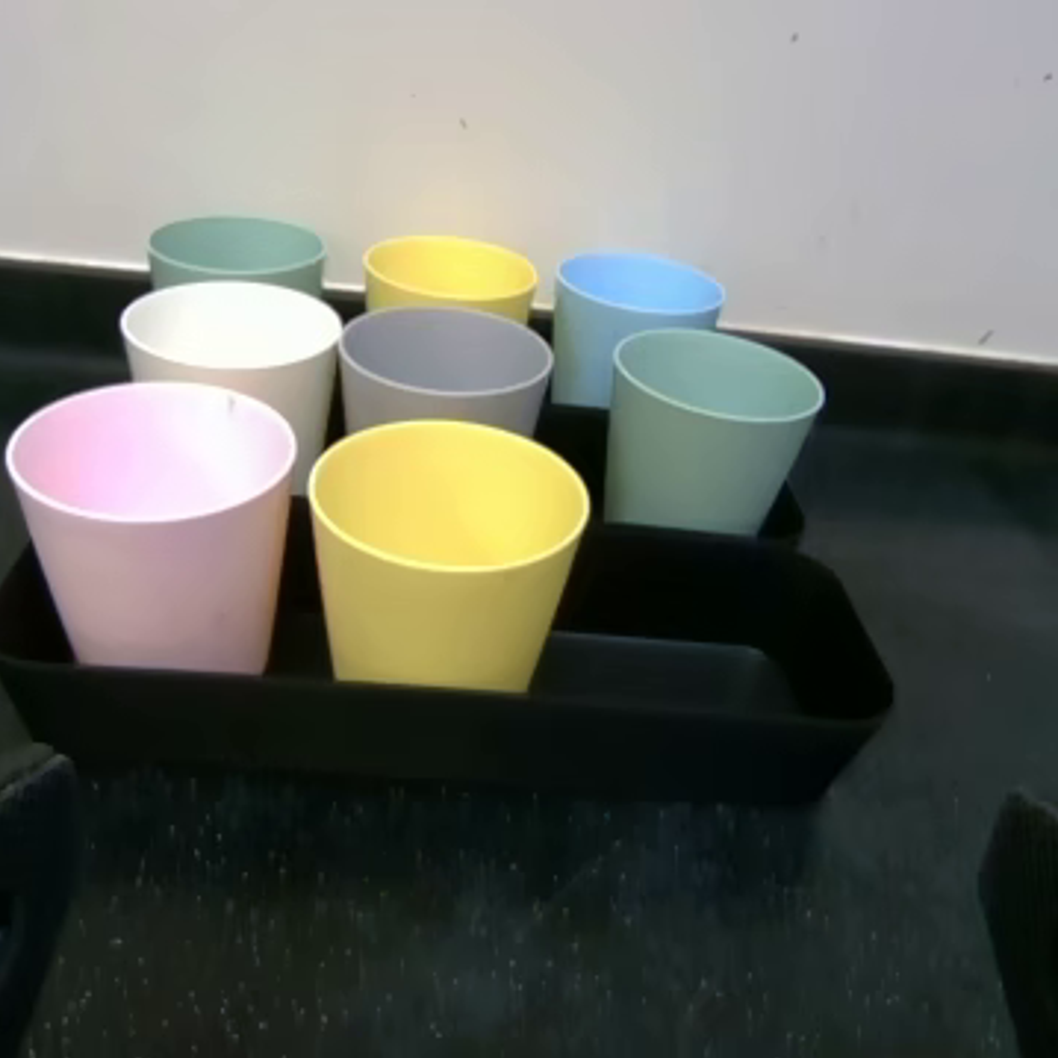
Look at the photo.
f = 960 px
[request] Hey, how wide's the pink cup in meters? Just the number.
[reply] 0.065
[request] Could you tell me how far apart the black tray @ (632, 720) and the pink cup @ (145, 461) really are in meters? Just the number.
[reply] 0.160
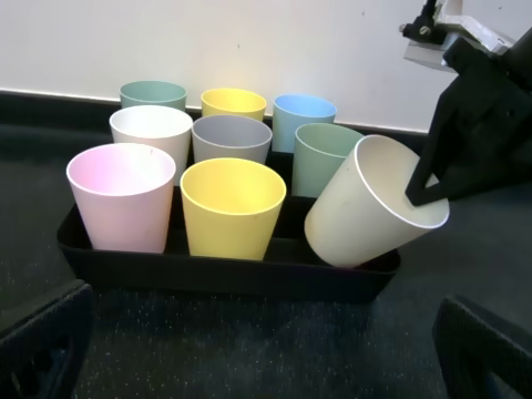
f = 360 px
[request] Could you tell me how far apart the pink cup @ (119, 173) and the black tray @ (292, 276) really are in meters? Just the number.
[reply] 0.155
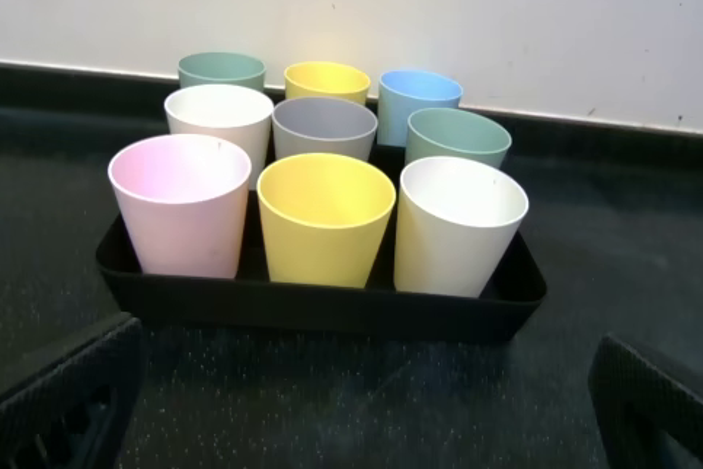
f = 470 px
[request] Could you tell me how far apart the black tray @ (248, 302) and the pink cup @ (181, 172) really are in meters? Just the number.
[reply] 0.089
